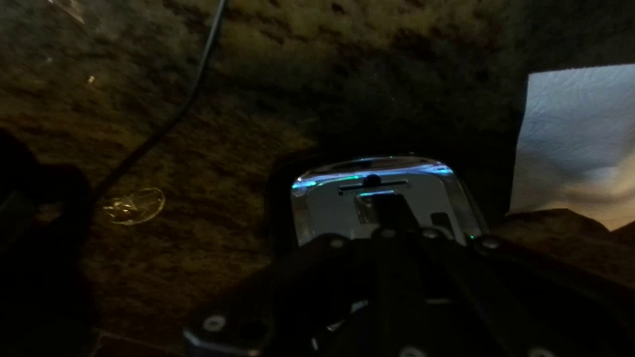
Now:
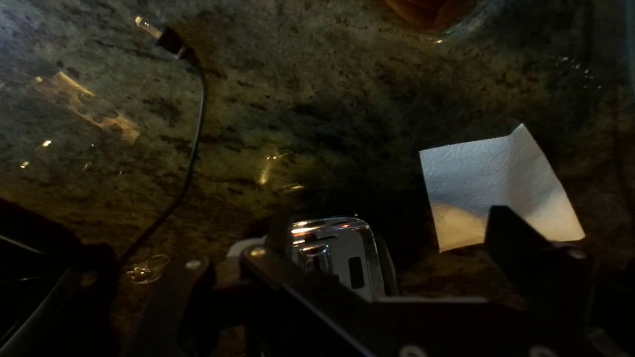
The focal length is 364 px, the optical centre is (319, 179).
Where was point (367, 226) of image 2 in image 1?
[451, 173]
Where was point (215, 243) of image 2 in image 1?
[228, 179]
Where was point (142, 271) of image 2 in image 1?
[125, 209]
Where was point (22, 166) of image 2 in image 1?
out of view
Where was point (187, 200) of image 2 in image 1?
[195, 112]
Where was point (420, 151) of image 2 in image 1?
[531, 75]
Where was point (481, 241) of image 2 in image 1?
[560, 206]
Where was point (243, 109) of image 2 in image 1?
out of view
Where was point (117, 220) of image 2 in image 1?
[90, 132]
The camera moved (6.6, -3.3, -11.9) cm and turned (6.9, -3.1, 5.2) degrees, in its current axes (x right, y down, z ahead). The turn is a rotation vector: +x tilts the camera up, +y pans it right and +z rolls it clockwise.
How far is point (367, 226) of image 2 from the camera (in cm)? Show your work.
In image 1: (451, 173)
Lens distortion: small
Without the rotation = (451, 173) rotated by (-6.9, 3.1, -5.2) degrees = (475, 204)
Shift in x = 475 - 367 = 108 px
Pixels from centre = 475 - 319 = 156 px
Depth = (focal length * move right - pixels from centre * move ahead) / shift = (364 * 6.6 - 156 * (-11.9)) / 108 = (2402.4 - (-1856.4)) / 108 = 4258.8 / 108 = 39.4 cm
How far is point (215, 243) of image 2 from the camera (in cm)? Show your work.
In image 1: (228, 179)
Lens distortion: small
Without the rotation = (228, 179) rotated by (-6.9, 3.1, -5.2) degrees = (250, 230)
Shift in x = 250 - 215 = 35 px
Pixels from centre = 250 - 319 = -69 px
Depth = (focal length * move right - pixels from centre * move ahead) / shift = (364 * 6.6 - (-69) * (-11.9)) / 35 = (2402.4 - 821.1) / 35 = 1581.3 / 35 = 45.2 cm
